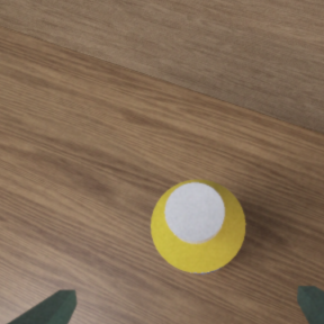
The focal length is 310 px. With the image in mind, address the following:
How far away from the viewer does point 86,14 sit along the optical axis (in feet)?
4.72

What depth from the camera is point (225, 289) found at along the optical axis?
0.26m

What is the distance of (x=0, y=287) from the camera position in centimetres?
28.9

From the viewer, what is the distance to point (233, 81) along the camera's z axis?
1.22m

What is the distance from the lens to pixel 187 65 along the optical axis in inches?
50.10

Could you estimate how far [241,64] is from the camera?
1.24 m

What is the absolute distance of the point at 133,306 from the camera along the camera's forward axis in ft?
0.87

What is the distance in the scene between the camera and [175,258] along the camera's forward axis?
17.8 centimetres

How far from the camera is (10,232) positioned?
0.31 metres
